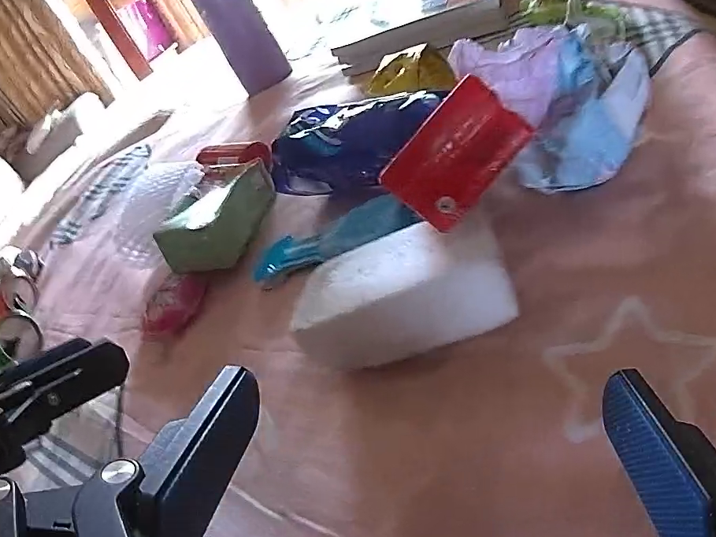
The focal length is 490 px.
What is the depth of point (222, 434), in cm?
9.1
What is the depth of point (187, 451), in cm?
7.8
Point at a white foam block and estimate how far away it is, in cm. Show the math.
Location: (414, 290)
Endpoints: (292, 329), (501, 261)
Apparent size = √((501 - 292)² + (329 - 261)²) = 220 px
Actual size ≈ 7.7 cm
Depth = focal length × actual size / apparent size = 490 × 7.7 / 220 = 17.1 cm
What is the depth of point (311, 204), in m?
0.29
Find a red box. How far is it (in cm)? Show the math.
Location: (471, 138)
Endpoints: (411, 208), (501, 103)
Apparent size = √((501 - 411)² + (208 - 103)²) = 138 px
Actual size ≈ 4.7 cm
Depth = focal length × actual size / apparent size = 490 × 4.7 / 138 = 16.7 cm
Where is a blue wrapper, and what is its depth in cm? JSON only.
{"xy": [335, 149], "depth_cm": 25.1}
